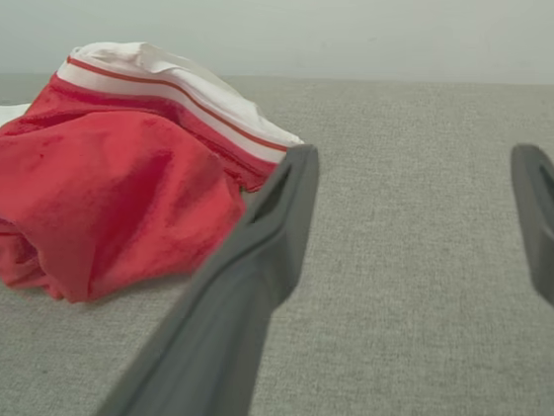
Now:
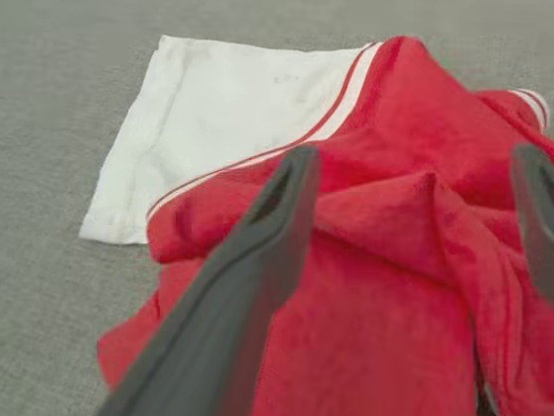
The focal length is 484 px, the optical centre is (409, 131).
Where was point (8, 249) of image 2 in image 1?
hidden
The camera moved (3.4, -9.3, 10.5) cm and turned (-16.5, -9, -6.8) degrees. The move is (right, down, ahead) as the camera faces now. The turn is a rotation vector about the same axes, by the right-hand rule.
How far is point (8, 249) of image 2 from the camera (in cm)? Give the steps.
Match in image 1: hidden, so can't triangulate
Depth ≈ 20.4 cm
